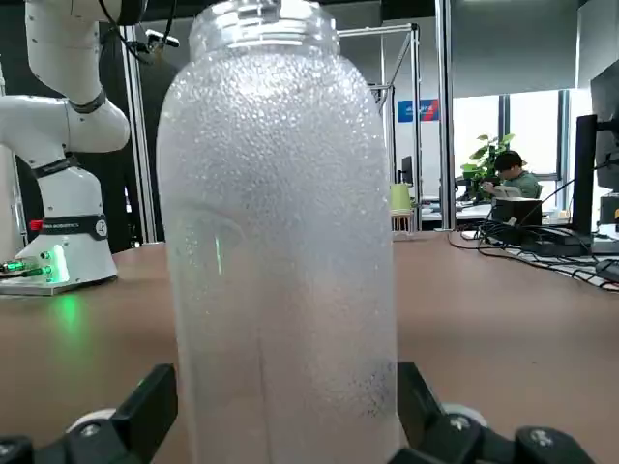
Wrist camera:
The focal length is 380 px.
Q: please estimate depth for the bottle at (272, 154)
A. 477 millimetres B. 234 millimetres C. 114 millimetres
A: C. 114 millimetres
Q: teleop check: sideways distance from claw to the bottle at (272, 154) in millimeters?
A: 3 millimetres left
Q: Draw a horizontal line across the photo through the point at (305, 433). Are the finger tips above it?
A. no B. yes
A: B. yes
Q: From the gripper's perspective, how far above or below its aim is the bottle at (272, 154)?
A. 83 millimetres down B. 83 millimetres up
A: B. 83 millimetres up
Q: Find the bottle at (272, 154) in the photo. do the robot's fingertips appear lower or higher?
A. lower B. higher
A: A. lower
